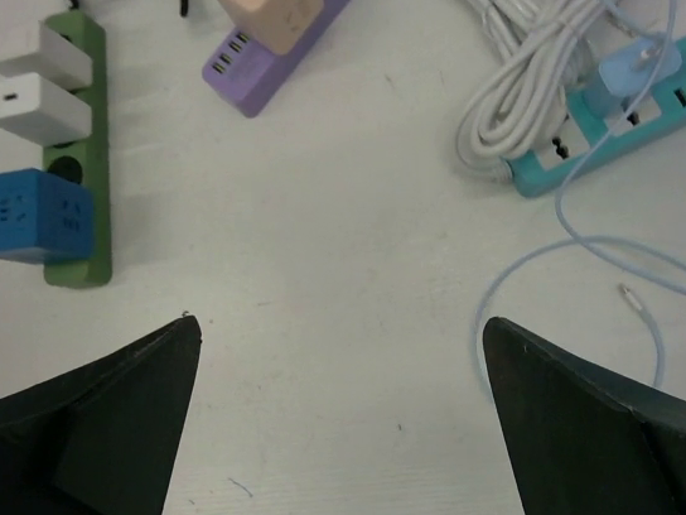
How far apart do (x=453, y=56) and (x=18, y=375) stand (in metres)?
0.464

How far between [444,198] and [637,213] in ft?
0.440

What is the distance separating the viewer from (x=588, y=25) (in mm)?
314

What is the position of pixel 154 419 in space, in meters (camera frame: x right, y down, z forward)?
(-0.044, 0.038, 0.115)

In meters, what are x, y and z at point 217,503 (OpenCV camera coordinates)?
(-0.099, 0.193, 0.384)

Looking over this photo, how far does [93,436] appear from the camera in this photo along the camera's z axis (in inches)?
3.48

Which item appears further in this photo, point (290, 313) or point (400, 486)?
point (290, 313)

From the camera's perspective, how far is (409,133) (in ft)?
1.274

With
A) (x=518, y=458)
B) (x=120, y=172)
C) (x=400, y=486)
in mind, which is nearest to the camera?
(x=518, y=458)

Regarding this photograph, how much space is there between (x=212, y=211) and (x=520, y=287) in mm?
252

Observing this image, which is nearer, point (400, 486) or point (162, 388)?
point (162, 388)

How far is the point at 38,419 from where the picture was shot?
74mm

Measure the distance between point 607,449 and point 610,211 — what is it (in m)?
0.313

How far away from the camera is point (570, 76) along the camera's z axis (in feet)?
1.108

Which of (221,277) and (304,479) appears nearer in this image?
(304,479)

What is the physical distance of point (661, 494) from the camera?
0.064 m

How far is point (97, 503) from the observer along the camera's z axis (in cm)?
8.9

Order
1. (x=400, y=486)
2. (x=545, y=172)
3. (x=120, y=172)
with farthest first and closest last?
(x=120, y=172) → (x=400, y=486) → (x=545, y=172)

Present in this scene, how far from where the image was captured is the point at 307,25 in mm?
373

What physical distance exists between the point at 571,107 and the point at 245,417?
32.8 centimetres

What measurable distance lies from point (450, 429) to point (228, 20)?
0.386m

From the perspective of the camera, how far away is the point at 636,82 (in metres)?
0.286

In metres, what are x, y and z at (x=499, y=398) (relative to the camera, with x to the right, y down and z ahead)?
(0.043, 0.038, 0.134)
